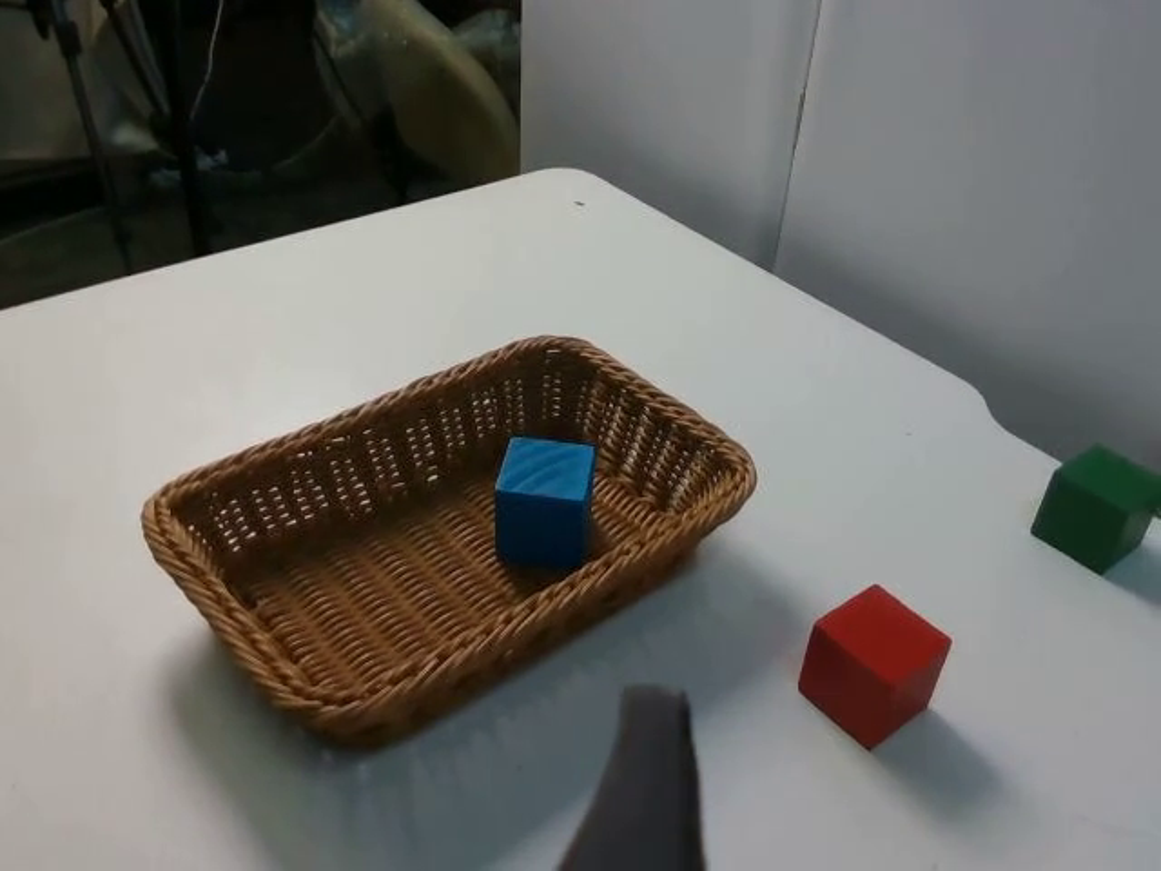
On a slide of this picture viewed from its printed side, which way from the blue cube at (546, 476) is the green cube at (1102, 498), left or right? Right.
A caption banner slides in from one edge of the photo. From which edge, top or bottom, must it come to cover the red cube at (873, 666) before the green cube at (1102, 498)? Bottom.
After swapping the green cube at (1102, 498) with the red cube at (873, 666), is the red cube at (873, 666) on the right or left side of the green cube at (1102, 498), as seen by the camera? Right.
Which way, left or right, should the robot turn its wrist to bring the red cube at (873, 666) to the middle of the picture? Right.
If someone blew on the basket at (329, 548) from the side facing away from the middle of the photo, which way would it drift in the image, left or right? Right.
Along a one-metre shelf, which could you line up fewer of, end to end: the red cube at (873, 666) or the basket at (329, 548)? The basket.
